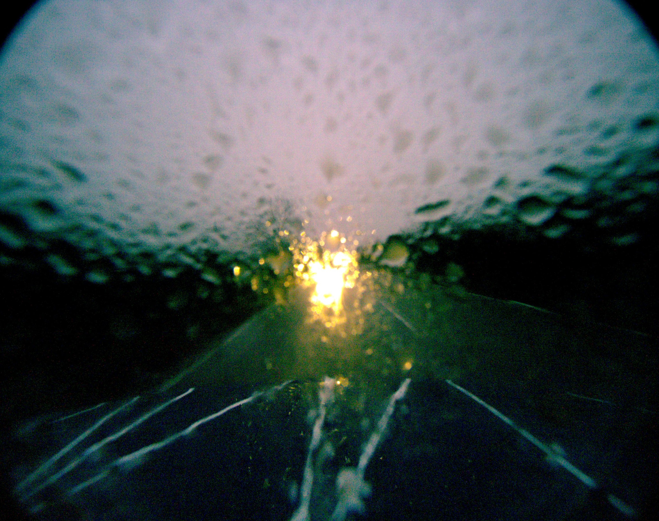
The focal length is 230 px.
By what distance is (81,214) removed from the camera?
6.16 m

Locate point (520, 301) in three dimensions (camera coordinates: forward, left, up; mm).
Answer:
(8129, -6649, -1341)

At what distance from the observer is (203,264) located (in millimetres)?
10452

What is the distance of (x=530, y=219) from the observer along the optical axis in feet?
40.2

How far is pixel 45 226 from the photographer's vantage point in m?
5.62

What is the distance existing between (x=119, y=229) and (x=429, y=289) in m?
12.6

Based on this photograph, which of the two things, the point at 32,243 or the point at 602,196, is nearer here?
the point at 32,243

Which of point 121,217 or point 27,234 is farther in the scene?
point 121,217

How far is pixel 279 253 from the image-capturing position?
3845 centimetres

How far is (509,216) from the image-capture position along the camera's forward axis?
14776 millimetres

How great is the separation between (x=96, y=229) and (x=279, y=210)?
3214 centimetres

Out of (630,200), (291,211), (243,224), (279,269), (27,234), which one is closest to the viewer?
(27,234)

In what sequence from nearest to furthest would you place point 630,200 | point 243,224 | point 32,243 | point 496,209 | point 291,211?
point 32,243 → point 630,200 → point 496,209 → point 243,224 → point 291,211

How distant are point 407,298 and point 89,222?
11.1m

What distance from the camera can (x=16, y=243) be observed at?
15.4ft

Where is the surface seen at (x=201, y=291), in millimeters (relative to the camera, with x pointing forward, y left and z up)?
(9809, 5494, -1215)

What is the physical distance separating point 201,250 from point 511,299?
13.0 meters

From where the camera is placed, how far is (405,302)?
8.85 m

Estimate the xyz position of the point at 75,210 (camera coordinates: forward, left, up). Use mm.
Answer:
(6093, 6726, 1387)

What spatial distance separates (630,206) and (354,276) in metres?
17.5

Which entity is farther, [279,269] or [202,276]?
[279,269]

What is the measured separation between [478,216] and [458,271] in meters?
4.37

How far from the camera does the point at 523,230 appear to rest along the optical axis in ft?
46.2
